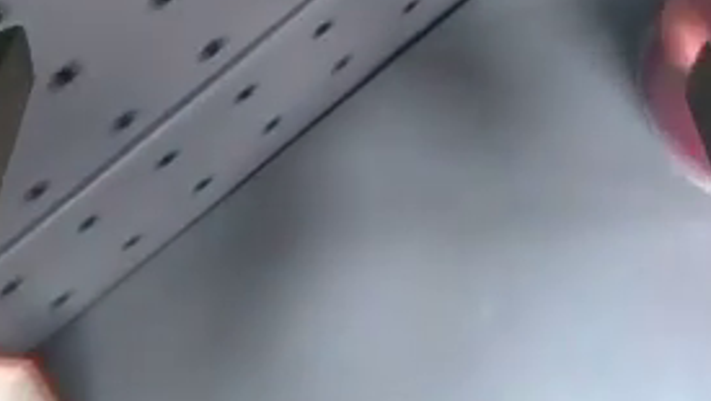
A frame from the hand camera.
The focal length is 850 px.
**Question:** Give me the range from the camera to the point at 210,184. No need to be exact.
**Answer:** Roughly 23 cm.

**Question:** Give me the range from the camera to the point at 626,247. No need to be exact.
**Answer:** Roughly 23 cm.

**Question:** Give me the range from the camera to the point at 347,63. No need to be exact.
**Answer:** Roughly 23 cm.

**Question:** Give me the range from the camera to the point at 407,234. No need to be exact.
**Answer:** Roughly 23 cm.

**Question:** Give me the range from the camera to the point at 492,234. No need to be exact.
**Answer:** Roughly 23 cm.

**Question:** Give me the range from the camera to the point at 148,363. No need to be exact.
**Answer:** Roughly 24 cm.

